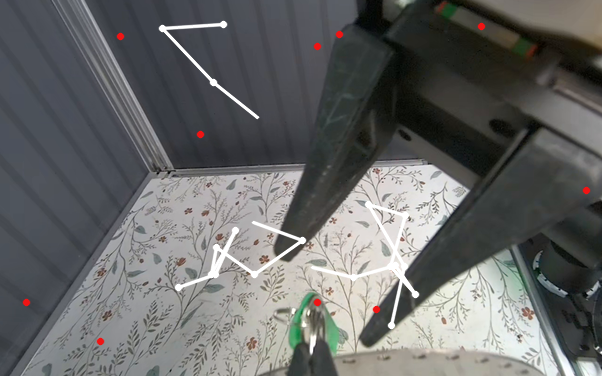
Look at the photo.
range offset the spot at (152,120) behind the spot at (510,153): 0.650 metres
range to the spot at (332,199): 0.122 metres
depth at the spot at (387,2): 0.108 metres
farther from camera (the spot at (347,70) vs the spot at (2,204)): The spot at (2,204)
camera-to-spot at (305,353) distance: 0.087 metres
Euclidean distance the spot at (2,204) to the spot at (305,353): 0.595 metres
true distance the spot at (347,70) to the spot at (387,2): 0.030 metres
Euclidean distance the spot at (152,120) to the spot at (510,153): 0.775 metres
